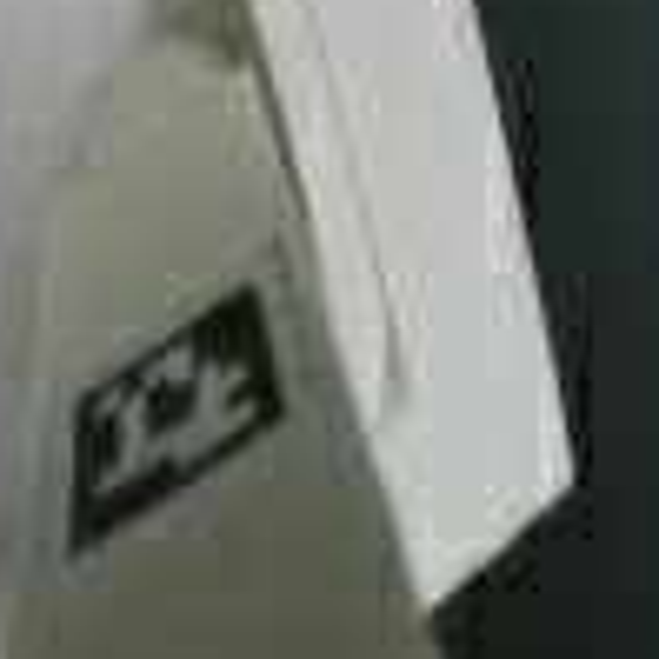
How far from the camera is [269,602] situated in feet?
0.244

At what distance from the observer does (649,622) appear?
0.213m

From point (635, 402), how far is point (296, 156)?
84 mm

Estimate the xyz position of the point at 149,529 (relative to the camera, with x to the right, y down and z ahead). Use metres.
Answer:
(-0.015, 0.009, 0.086)

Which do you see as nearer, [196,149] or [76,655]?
[76,655]

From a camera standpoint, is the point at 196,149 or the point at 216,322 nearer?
the point at 216,322

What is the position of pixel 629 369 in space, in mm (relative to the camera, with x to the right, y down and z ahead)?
(55, 4, 200)

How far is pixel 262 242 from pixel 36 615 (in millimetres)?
37

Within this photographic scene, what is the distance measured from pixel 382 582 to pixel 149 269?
5.5cm

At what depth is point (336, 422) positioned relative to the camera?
8.6 centimetres

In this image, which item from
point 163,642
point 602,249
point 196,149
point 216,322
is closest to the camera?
point 163,642

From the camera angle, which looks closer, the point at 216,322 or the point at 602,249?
the point at 216,322

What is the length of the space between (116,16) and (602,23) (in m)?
0.082

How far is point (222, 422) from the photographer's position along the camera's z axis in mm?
92

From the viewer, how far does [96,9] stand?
0.546ft

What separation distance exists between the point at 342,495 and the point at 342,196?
75mm

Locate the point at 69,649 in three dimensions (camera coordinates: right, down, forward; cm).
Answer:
(-2.0, 1.4, 8.0)

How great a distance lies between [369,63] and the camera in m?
0.149

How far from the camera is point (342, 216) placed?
0.153 m

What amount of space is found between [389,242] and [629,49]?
0.057 metres

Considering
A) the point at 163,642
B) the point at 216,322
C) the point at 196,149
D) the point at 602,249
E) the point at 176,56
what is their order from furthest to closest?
the point at 602,249
the point at 176,56
the point at 196,149
the point at 216,322
the point at 163,642

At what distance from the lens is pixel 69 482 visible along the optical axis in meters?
0.096

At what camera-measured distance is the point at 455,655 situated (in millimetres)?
206
